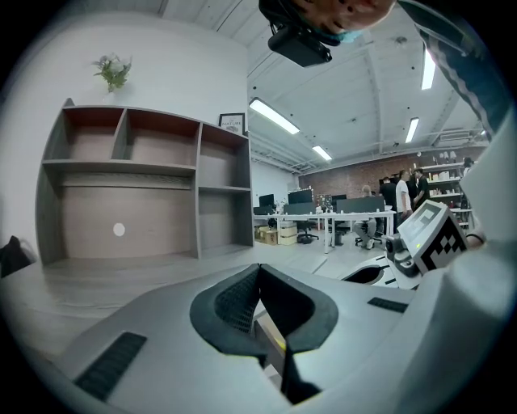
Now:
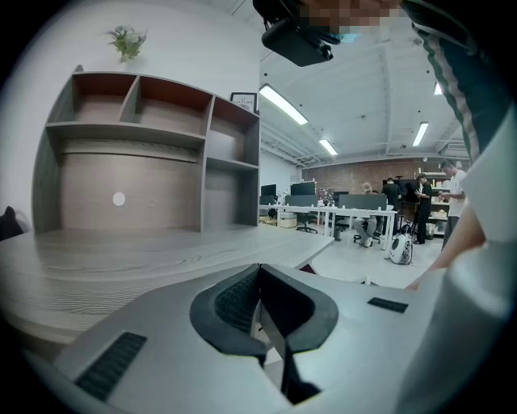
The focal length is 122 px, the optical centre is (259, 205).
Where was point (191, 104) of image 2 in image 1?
[180, 132]
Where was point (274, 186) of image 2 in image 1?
[271, 196]
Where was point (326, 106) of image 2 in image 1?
[316, 113]
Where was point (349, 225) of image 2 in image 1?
[350, 227]
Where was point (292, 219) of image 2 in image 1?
[292, 227]
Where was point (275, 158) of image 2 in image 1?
[270, 168]
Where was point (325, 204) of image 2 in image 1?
[324, 211]
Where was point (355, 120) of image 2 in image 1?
[346, 123]
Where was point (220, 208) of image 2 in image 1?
[216, 230]
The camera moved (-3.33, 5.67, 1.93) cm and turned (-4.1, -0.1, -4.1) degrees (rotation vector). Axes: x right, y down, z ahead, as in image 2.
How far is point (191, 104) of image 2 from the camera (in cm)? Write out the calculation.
In image 1: (180, 132)
Lens distortion: too large to triangulate
Estimated depth ≈ 42.4 cm
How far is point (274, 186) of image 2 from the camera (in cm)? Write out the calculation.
In image 1: (271, 196)
Lens distortion: small
Corrected for the turn = (271, 196) rotated by (4.1, 0.1, 4.1) degrees = (272, 188)
Parallax in x = 272 − 274 = -2 px, too small to triangulate
Estimated depth ≈ 345.4 cm
